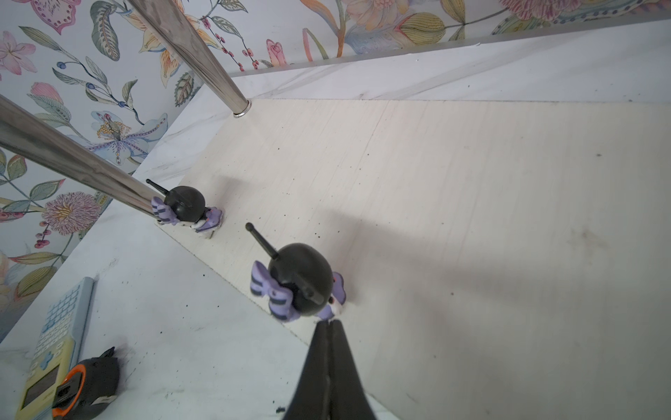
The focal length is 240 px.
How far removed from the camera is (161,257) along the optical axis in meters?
0.355

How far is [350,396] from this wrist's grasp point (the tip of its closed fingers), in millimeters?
36

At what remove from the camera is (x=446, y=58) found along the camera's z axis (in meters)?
0.309

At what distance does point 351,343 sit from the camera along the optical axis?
136 mm

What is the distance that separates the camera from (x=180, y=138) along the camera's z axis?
1.746 feet

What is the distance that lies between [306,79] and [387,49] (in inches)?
5.83

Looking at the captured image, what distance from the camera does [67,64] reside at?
18.78 inches

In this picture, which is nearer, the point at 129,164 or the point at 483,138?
the point at 483,138

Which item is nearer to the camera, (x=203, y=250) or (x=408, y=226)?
(x=408, y=226)

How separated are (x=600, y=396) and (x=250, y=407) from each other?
0.745 feet

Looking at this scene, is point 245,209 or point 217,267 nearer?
point 217,267

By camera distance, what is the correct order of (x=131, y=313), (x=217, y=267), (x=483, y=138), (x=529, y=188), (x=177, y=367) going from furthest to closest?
(x=131, y=313) → (x=177, y=367) → (x=217, y=267) → (x=483, y=138) → (x=529, y=188)

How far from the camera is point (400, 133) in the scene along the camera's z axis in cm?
19.4

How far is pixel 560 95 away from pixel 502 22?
15.4cm

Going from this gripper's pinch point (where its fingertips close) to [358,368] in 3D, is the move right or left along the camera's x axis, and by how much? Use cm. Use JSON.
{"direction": "right", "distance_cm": 1.8}

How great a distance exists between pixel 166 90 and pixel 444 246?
749mm

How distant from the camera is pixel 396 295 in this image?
0.453ft

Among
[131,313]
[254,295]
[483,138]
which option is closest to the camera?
[254,295]

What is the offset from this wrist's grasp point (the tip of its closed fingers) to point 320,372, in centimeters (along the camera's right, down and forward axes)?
(-0.1, -0.4, -2.8)

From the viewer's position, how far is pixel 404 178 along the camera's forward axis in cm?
17.3

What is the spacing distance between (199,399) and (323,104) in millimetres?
303

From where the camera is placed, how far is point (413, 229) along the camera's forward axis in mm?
152

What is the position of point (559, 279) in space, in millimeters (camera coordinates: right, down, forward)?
(112, 36, 112)

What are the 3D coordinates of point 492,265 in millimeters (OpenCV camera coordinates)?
(89, 34, 126)

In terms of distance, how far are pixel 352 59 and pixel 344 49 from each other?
28mm

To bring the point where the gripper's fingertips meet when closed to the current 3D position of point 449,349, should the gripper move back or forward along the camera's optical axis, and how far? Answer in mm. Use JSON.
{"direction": "forward", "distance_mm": 22}

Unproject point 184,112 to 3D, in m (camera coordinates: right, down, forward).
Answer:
(-0.364, -0.204, 0.600)
